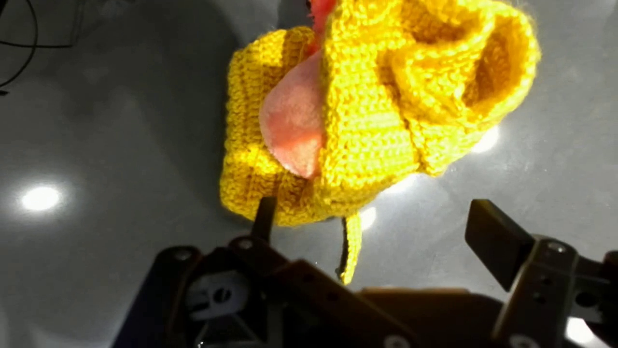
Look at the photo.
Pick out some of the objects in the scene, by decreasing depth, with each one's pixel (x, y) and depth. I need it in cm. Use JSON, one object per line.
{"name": "pink plush toy", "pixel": [292, 126], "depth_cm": 20.2}
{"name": "yellow crocheted hat", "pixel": [410, 86], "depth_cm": 17.8}

